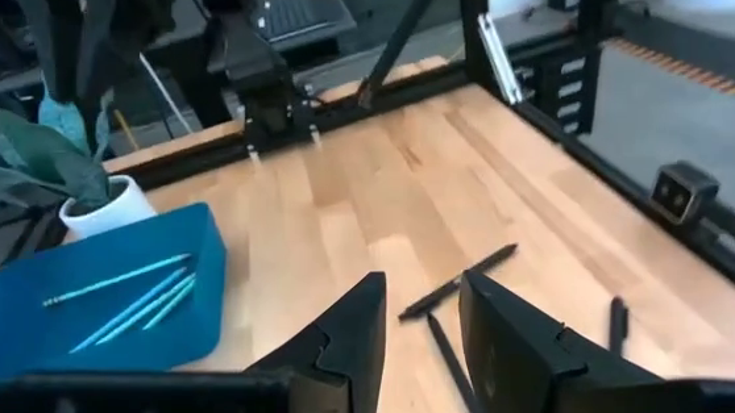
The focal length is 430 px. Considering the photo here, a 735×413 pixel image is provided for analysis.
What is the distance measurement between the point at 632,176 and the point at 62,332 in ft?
2.25

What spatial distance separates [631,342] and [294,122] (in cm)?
58.1

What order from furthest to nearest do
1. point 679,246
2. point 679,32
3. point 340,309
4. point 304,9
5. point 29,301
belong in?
point 679,32 → point 304,9 → point 29,301 → point 679,246 → point 340,309

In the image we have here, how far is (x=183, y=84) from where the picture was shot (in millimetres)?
1010

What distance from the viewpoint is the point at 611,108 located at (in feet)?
6.91

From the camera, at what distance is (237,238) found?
565 millimetres

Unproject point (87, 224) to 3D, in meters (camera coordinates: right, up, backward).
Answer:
(-0.357, -0.023, -0.555)

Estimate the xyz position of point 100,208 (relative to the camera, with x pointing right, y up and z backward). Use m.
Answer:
(-0.354, -0.003, -0.579)

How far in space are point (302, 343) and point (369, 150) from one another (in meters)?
0.60

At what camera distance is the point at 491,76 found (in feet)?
2.39

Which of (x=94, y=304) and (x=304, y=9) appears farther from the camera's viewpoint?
(x=304, y=9)

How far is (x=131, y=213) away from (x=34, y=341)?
0.590 feet

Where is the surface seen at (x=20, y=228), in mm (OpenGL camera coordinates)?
(-2031, -130, -2562)

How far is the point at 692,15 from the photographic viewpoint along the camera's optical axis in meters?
2.72

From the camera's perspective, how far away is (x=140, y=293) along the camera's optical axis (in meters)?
0.52

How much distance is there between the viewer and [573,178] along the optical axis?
1.648 ft

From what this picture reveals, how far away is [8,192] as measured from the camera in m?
2.73

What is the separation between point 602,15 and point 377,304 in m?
0.86

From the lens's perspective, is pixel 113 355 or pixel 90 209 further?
pixel 90 209

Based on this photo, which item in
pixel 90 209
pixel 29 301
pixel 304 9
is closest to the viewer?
pixel 29 301

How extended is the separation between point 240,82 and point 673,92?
2298 mm

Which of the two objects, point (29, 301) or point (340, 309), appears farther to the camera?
point (29, 301)

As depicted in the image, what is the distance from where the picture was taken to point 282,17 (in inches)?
41.59
